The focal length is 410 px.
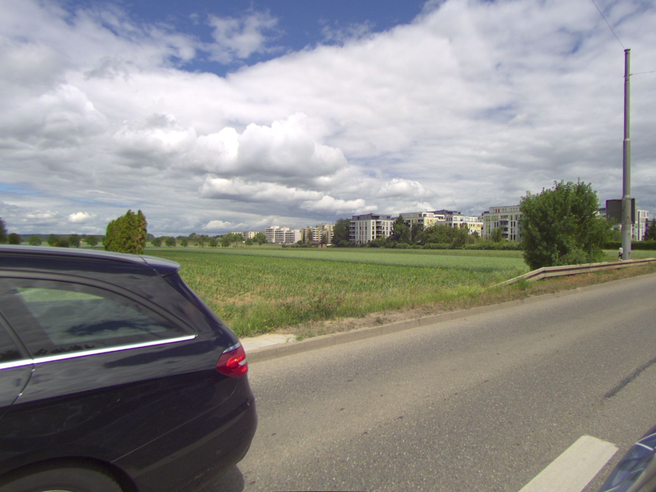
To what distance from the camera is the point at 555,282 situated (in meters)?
12.3

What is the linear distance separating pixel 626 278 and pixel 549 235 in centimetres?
341

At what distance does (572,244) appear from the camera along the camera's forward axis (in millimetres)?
14710

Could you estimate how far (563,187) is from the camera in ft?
48.0

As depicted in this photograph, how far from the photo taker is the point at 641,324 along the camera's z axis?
7470 mm

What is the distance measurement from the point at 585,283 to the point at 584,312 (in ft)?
15.5

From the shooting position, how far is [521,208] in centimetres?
1600

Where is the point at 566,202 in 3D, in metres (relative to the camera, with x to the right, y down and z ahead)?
(8.39, -1.48, 14.46)

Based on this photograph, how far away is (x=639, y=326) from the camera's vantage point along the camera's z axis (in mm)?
7321

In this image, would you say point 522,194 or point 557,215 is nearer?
point 557,215

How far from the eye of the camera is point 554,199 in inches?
570

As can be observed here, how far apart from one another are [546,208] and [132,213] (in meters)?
19.0

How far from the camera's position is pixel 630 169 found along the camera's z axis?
66.4 ft

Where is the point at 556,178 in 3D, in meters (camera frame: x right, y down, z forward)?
(8.24, -2.36, 14.86)

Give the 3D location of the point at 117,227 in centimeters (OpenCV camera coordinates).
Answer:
(-1226, -102, 2347)

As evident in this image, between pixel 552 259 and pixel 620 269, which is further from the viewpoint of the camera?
pixel 620 269

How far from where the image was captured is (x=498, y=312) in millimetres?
8400

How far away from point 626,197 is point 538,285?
13.8 m

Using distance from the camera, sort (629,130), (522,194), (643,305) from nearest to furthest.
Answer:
(643,305), (522,194), (629,130)

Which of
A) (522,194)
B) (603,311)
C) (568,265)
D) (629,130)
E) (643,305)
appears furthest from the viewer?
(629,130)

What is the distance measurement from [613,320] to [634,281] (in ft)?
30.0

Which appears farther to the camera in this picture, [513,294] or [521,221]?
[521,221]

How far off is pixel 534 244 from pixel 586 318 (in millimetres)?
7818
